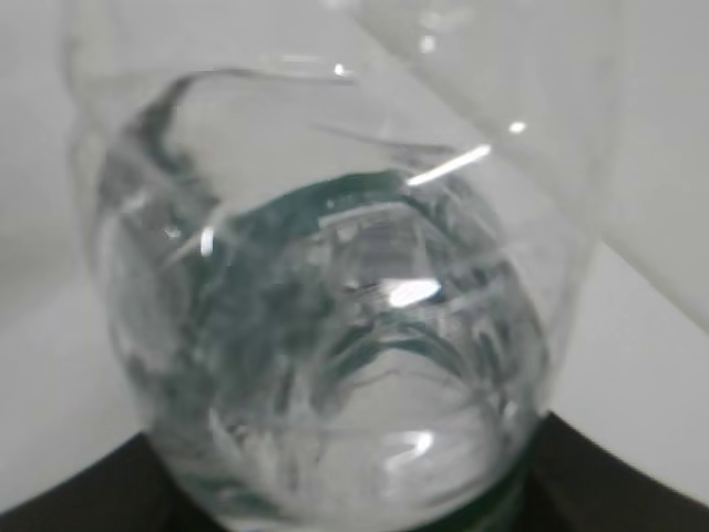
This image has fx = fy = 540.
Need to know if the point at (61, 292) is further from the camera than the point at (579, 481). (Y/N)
Y
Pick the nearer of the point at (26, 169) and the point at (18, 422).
point at (18, 422)
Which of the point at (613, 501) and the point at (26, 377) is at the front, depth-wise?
point at (613, 501)
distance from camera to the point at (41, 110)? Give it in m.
0.268
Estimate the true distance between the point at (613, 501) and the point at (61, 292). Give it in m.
0.218
